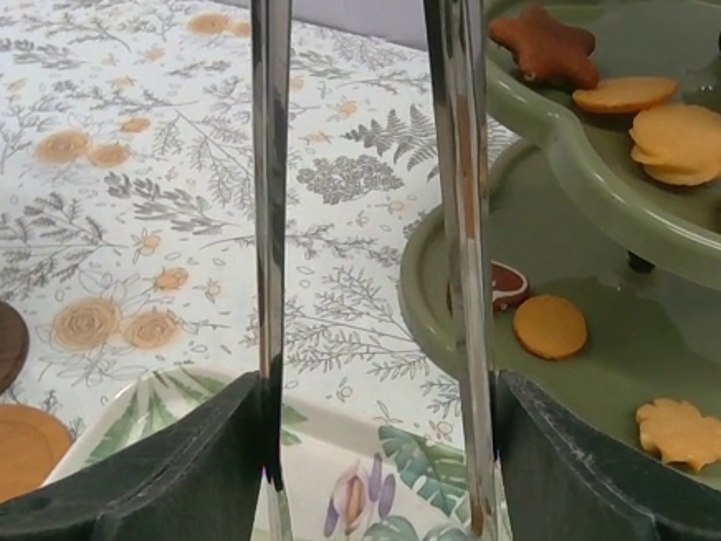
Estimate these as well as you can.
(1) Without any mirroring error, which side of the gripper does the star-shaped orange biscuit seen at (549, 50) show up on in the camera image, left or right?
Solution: Right
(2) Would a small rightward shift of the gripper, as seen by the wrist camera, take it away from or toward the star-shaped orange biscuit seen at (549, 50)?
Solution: Toward
